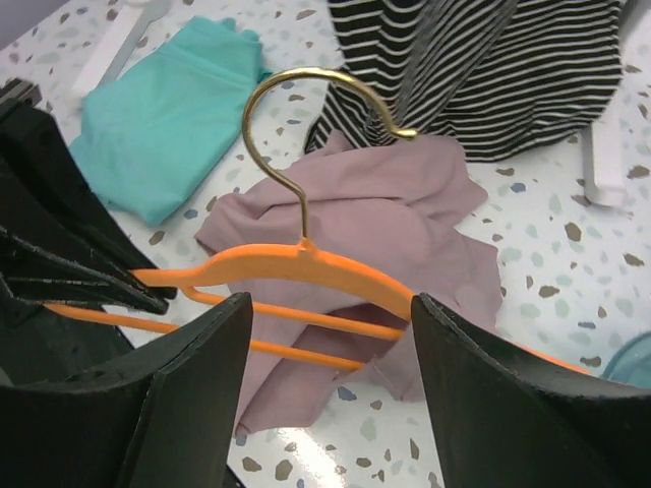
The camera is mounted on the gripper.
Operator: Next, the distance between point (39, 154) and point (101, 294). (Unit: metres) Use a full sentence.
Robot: A string stretched from point (39, 154) to point (101, 294) would measure 0.083 m.
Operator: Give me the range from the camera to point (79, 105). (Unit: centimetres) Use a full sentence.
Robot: From the viewpoint of this photo, point (79, 105) is 49.2 cm away.
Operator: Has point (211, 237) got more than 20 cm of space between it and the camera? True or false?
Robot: True.
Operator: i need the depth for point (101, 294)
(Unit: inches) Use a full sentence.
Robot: Along the camera's viewing axis, point (101, 294) is 8.8 in out.
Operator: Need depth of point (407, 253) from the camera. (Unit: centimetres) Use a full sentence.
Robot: From the viewpoint of this photo, point (407, 253) is 37.3 cm away.
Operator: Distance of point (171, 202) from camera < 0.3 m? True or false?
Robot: False.
